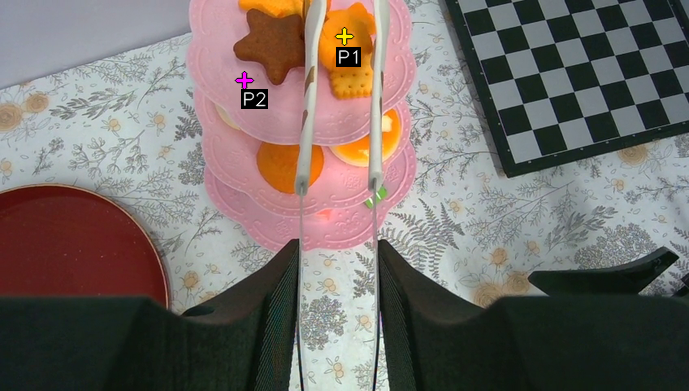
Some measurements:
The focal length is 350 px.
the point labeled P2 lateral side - left
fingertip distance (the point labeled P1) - 14.2 centimeters
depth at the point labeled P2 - 22.5 centimeters
